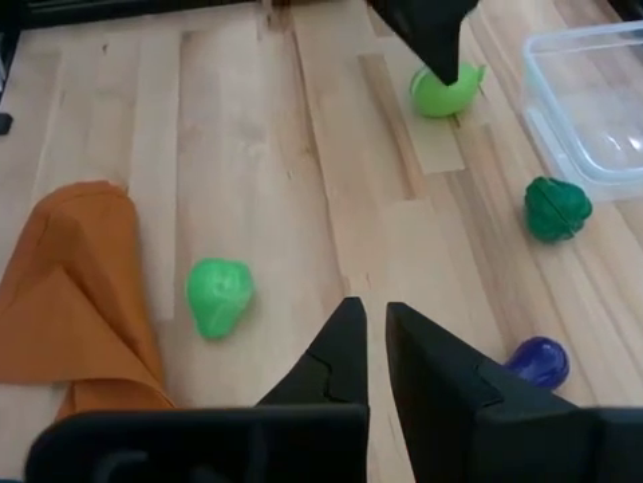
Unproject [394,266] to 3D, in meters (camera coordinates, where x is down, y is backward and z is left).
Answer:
(0.021, -0.366, -0.062)

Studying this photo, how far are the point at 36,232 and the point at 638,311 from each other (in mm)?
486

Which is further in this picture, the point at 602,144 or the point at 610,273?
the point at 602,144

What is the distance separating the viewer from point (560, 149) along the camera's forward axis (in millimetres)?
420

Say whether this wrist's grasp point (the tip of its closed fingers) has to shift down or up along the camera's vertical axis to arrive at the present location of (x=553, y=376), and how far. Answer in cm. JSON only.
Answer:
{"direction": "down", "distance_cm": 7.1}

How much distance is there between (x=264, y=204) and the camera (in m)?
0.402

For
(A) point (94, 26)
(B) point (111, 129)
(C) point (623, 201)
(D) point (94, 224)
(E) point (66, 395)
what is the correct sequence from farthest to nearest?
(A) point (94, 26) > (B) point (111, 129) > (C) point (623, 201) > (D) point (94, 224) > (E) point (66, 395)

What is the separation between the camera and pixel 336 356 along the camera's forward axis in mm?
75

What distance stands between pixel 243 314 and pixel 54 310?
14.5 cm

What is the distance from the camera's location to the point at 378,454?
37 millimetres

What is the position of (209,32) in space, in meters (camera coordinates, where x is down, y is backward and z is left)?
(-0.253, -0.530, 0.135)

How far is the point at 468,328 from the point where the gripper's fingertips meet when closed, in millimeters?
255

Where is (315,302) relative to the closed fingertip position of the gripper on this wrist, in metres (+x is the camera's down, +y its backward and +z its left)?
(0.030, -0.244, 0.017)

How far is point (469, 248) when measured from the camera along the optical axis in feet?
1.218

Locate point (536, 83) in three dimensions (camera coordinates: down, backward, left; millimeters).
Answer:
(-138, -379, -189)

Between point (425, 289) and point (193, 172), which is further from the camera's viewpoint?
point (193, 172)

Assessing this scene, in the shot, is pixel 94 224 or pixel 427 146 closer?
pixel 94 224

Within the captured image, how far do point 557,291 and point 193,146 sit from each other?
36.0 cm

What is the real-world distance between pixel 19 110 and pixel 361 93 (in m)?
0.372

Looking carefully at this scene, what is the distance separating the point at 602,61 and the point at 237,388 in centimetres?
51.4

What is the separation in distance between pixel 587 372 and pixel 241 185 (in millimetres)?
326

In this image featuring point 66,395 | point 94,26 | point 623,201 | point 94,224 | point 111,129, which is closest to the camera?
point 66,395

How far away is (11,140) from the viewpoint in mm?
455

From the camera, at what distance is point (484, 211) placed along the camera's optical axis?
1.277 ft

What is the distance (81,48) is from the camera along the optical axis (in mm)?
524

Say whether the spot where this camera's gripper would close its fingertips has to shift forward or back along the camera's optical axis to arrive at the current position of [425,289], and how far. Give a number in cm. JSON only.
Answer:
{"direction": "forward", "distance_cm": 24.6}

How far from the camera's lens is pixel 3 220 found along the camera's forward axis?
40.4 cm
